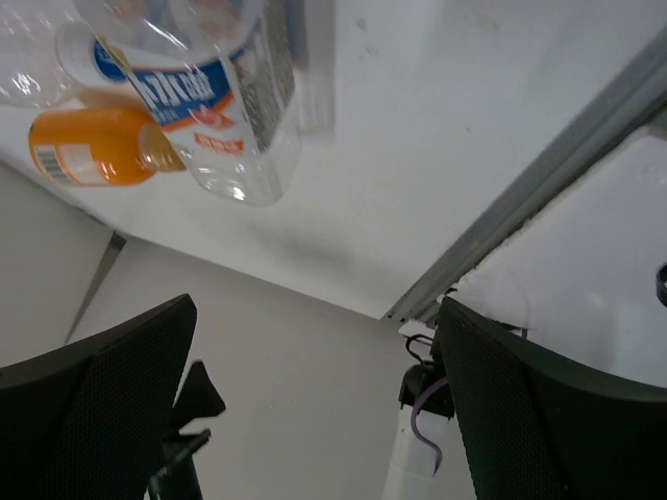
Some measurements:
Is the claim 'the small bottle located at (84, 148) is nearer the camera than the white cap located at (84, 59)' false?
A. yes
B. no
A
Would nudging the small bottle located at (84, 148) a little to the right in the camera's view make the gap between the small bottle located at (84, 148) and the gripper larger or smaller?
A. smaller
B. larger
A
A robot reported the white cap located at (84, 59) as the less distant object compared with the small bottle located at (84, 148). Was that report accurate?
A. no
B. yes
B
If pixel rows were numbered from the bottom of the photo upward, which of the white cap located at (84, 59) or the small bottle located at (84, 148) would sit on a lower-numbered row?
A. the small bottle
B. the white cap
A
